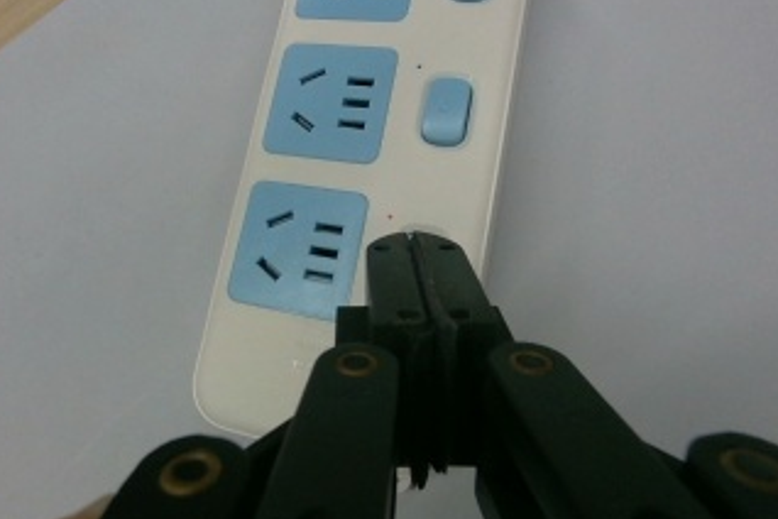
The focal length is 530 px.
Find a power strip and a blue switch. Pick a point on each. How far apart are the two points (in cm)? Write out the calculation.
Power strip: at (380, 130), depth ≈ 14.2 cm
Blue switch: at (448, 104), depth ≈ 13.8 cm
Offset across the image ≈ 1.9 cm
Depth offset = 14.2 − 13.8 = 0.4 cm
Total distance = √(offset across the image² + depth offset²) = √(1.9² + 0.4²) = 1.9 cm
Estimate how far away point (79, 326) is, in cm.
18.7
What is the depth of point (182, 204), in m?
0.188
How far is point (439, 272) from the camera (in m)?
0.094
